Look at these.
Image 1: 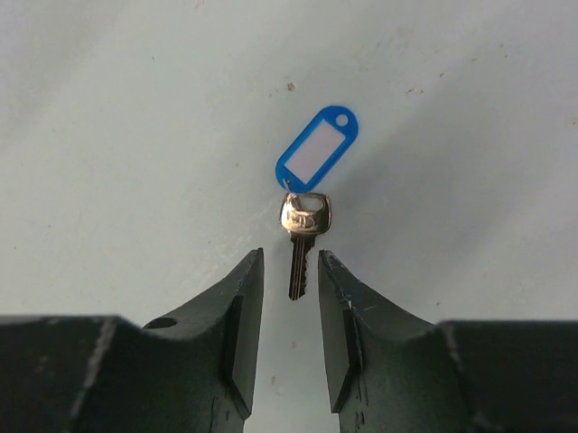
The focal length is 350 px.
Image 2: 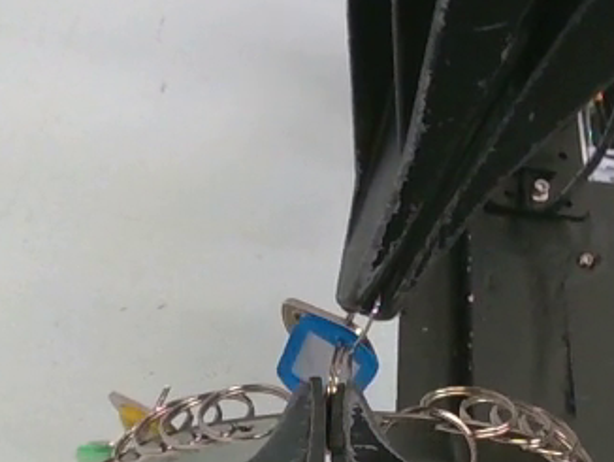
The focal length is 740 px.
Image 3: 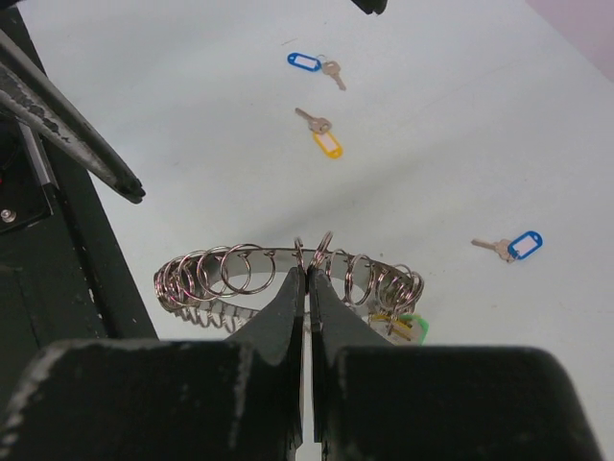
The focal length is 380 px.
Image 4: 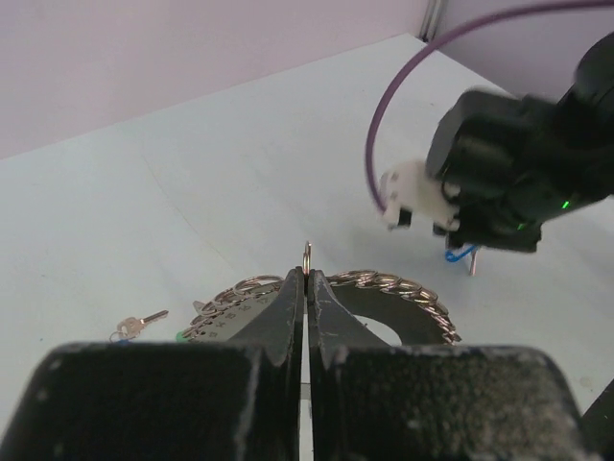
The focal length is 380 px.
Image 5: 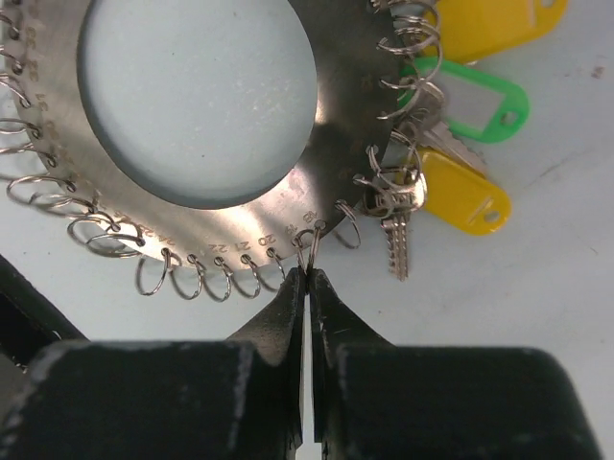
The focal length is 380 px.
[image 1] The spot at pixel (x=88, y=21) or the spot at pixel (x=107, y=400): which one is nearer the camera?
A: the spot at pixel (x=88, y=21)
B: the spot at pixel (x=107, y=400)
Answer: B
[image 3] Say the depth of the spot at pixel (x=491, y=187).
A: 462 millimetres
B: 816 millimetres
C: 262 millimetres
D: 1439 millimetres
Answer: A
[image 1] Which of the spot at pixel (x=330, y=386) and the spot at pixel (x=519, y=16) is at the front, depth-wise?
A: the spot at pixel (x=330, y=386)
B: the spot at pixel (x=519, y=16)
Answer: A
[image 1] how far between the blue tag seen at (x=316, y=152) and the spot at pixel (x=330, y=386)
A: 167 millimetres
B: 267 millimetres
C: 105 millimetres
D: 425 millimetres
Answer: C
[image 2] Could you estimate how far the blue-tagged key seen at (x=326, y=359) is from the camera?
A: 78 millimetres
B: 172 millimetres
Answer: B
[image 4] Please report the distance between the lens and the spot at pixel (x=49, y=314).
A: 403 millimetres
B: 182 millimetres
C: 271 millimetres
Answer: A
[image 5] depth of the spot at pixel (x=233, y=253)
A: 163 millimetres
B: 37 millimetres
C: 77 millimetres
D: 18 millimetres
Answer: A
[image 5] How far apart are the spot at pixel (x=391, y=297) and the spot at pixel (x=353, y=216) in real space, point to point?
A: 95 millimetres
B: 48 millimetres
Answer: B
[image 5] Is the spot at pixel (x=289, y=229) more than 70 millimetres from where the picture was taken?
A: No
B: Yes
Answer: B
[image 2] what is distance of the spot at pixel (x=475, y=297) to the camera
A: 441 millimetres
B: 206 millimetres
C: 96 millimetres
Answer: A
